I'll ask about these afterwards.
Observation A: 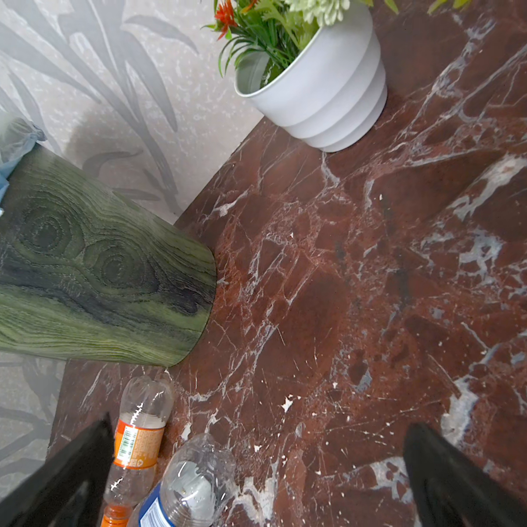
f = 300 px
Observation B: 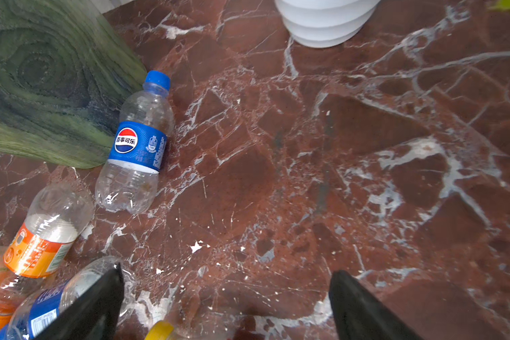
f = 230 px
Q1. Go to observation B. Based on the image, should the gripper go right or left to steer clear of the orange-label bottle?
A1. right

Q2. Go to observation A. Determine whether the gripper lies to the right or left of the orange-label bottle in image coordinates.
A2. right

